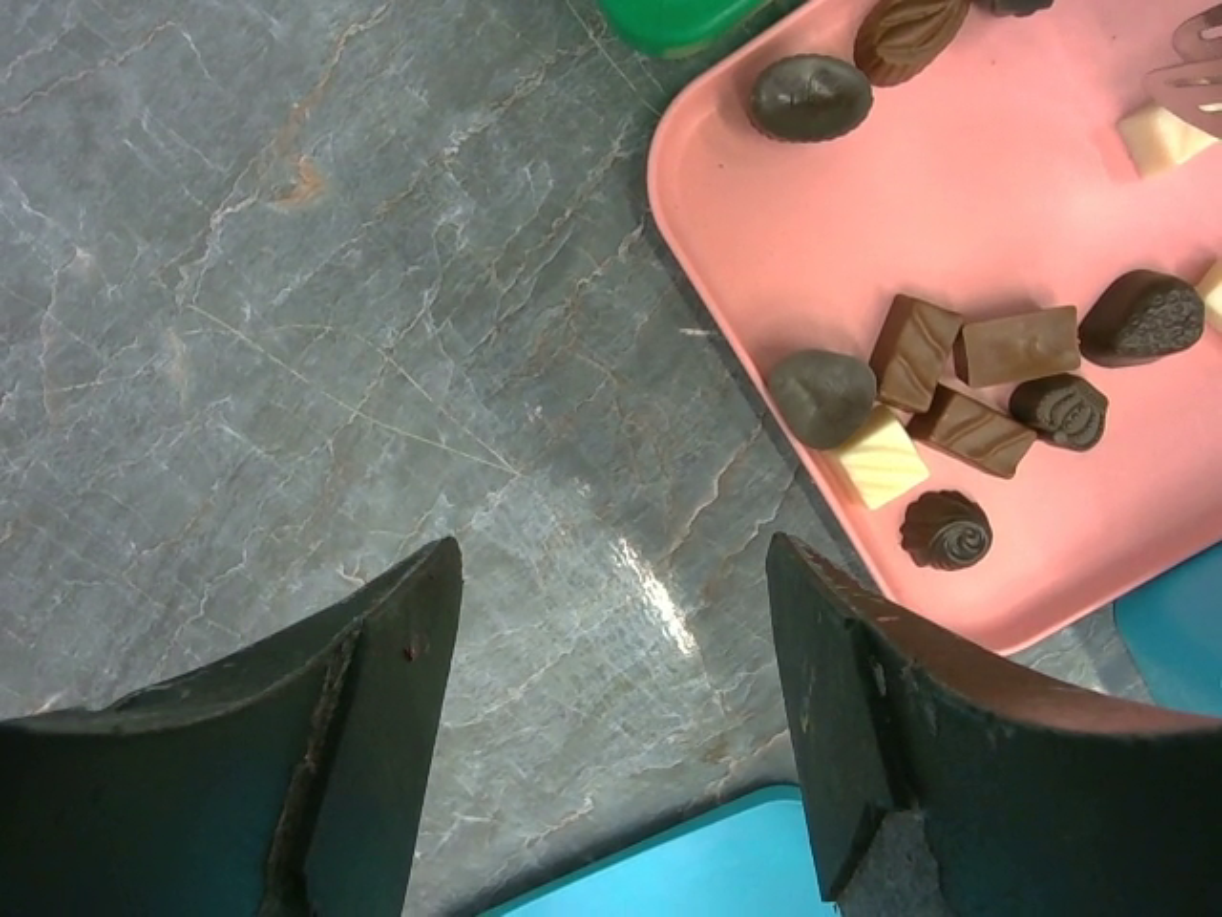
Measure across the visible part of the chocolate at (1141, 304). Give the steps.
Actual size: about 2.9 cm
Opposite edges: (1141, 270), (1141, 362)
Size in the image = 362 - 270 = 92 px
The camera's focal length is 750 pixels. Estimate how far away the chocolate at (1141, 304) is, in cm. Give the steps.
Depth = focal length * actual size / size in the image = 750 * 2.9 / 92 = 23.6 cm
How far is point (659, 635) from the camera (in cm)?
27.8
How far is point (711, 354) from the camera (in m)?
0.256
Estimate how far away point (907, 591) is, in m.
0.268
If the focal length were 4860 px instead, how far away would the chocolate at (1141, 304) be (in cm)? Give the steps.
Depth = focal length * actual size / size in the image = 4860 * 2.9 / 92 = 153.2 cm
